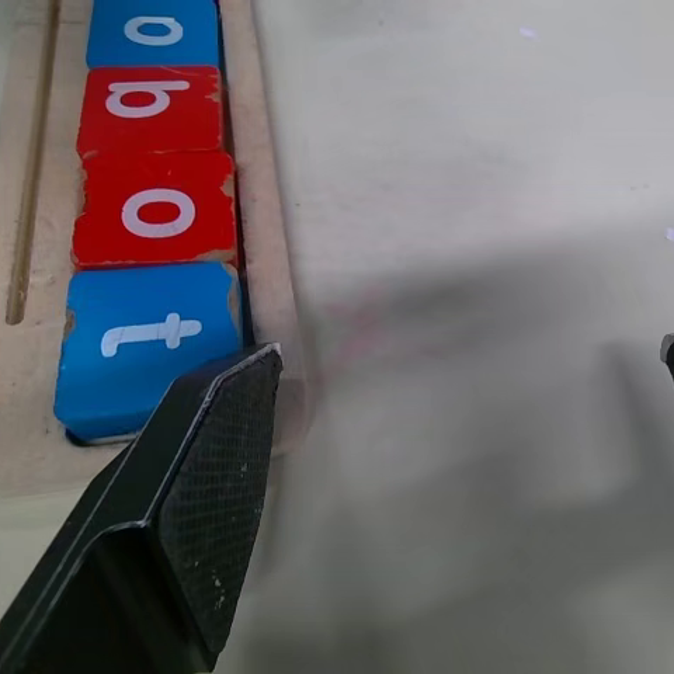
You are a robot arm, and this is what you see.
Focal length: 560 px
To centre the tile at x=142, y=326 in the next shot, should the wrist yaw right or left? Answer: left
On which side should I place a label so it stays clear of the wooden tray at x=14, y=450, left or right? Answer: right
If the items were numbered upward starting from the bottom of the picture, which of the tile at x=142, y=326 or the red block at x=157, y=209 gets the larger number? Answer: the red block
